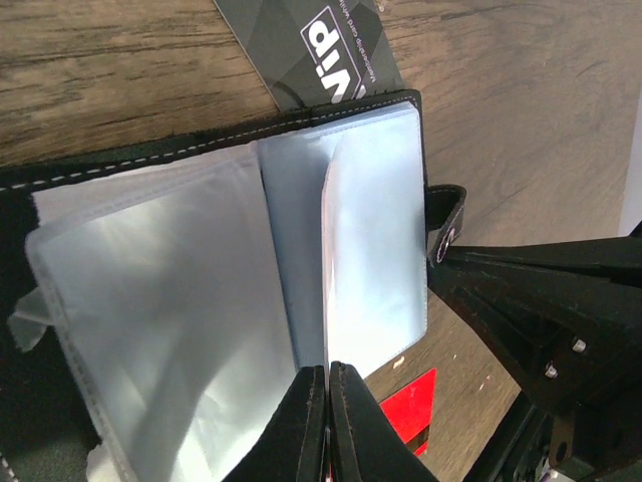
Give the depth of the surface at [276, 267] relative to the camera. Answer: 11.0 cm
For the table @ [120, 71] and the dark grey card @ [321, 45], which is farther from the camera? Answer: the dark grey card
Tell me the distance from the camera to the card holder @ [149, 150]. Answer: 8.7 cm
